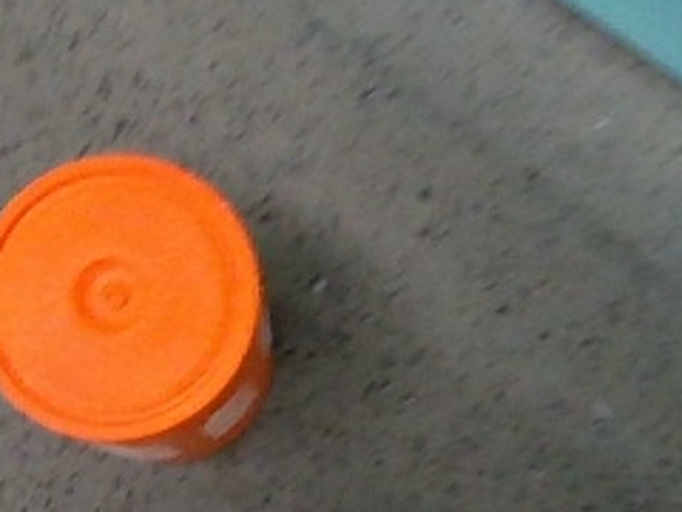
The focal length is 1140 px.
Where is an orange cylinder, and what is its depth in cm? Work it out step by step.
Position in the image: (120, 305)
Edge pixels: (120, 155), (120, 453)
Apparent span = 453 - 155 = 298 px
Physical span ~ 4.7 cm
Depth = focal length * physical span / apparent span = 1140 * 4.7 / 298 = 18.0 cm
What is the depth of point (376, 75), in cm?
26.7
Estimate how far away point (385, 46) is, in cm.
26.8
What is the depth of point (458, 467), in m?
0.24
